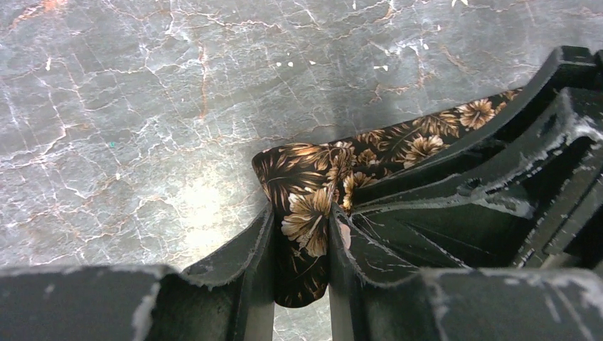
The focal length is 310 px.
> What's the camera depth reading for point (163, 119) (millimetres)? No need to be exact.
180 millimetres.
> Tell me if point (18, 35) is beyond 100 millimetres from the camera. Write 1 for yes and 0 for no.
1
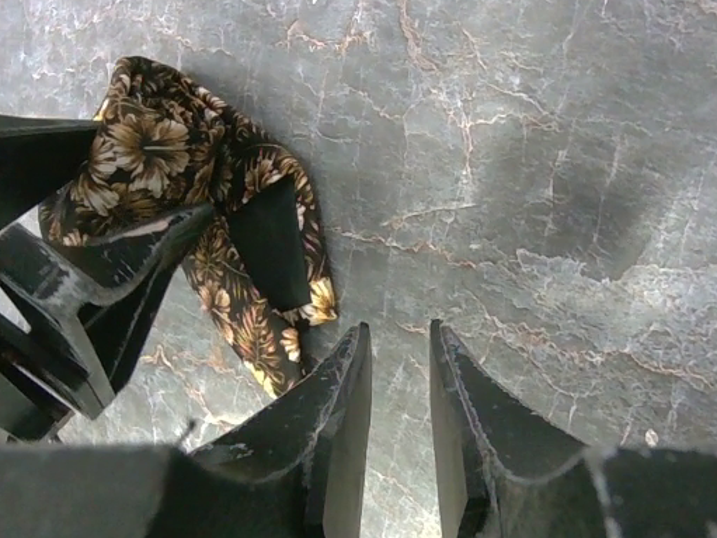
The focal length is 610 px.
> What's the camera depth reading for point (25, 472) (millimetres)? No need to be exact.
35 millimetres.
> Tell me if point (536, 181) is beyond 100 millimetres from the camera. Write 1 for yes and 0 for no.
1
